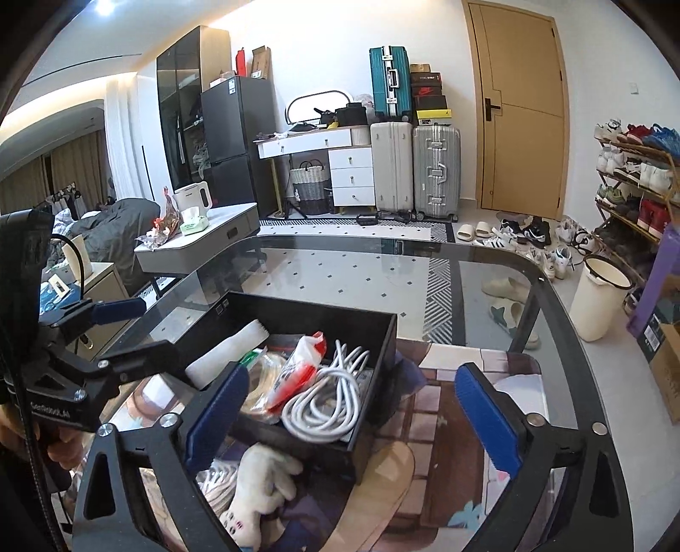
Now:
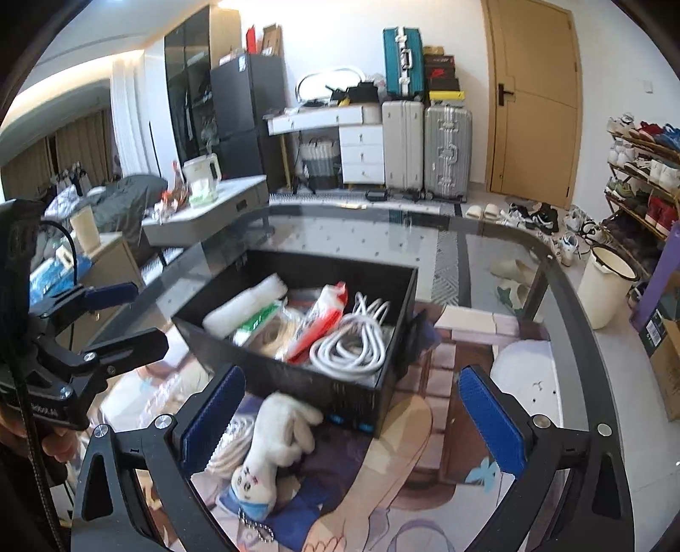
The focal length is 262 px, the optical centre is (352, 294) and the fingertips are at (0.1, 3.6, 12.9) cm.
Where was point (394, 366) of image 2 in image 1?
[369, 422]
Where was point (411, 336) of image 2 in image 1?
[390, 385]
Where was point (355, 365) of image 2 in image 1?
[327, 426]
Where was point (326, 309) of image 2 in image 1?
[302, 363]
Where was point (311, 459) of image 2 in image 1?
[293, 505]
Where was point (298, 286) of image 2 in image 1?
[280, 331]
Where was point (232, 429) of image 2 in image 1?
[217, 476]
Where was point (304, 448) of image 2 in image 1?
[286, 495]
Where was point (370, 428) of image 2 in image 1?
[349, 478]
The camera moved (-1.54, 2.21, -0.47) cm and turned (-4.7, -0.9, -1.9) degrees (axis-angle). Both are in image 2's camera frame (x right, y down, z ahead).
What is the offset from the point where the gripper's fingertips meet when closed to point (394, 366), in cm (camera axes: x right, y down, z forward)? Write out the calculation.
Match in image 1: (369, 422)
Lens distortion: too large to triangulate
Depth by eye: about 16.2 cm
Right of the camera: about 2.7 cm
Down from the camera: about 4.6 cm
From the fingertips = (right, down, depth) - fingertips = (2.7, 4.6, 16.2) - (0.1, 3.6, 12.9) = (2.6, 1.0, 3.3) cm
Is that point where the fingertips would close? no
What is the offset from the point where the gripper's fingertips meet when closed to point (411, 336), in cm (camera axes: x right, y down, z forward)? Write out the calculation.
Match in image 1: (390, 385)
Lens distortion: too large to triangulate
Depth by eye: about 18.2 cm
Right of the camera = (x - centre x) * depth / focal length = (411 - 352) * 18.2 / 262 = 4.1 cm
Down from the camera = (y - centre y) * depth / focal length = (336 - 294) * 18.2 / 262 = 2.9 cm
From the fingertips = (right, down, depth) - fingertips = (4.1, 2.9, 18.2) - (0.1, 3.6, 12.9) = (4.0, -0.7, 5.3) cm
Is that point where the fingertips would close? no
